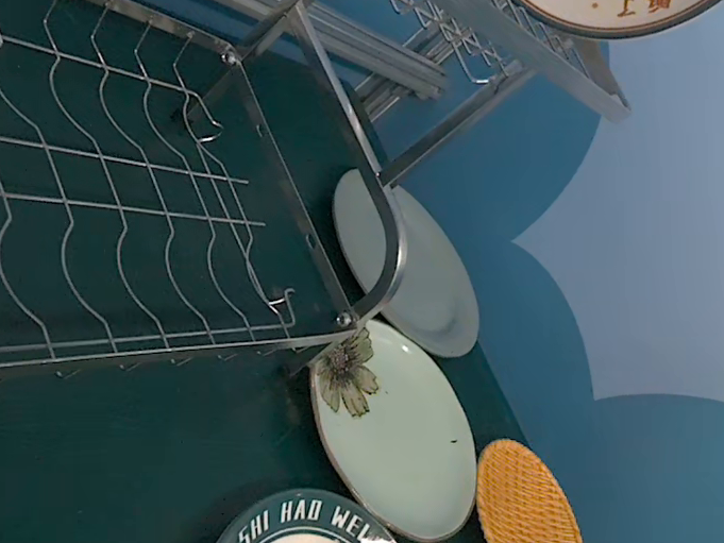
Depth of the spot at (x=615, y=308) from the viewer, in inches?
31.4 in
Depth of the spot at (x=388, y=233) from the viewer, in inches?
20.6 in
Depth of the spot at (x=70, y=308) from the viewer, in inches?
18.9 in
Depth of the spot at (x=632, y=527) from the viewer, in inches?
30.9 in
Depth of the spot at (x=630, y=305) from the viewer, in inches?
31.0 in
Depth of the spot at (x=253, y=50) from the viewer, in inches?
24.6 in
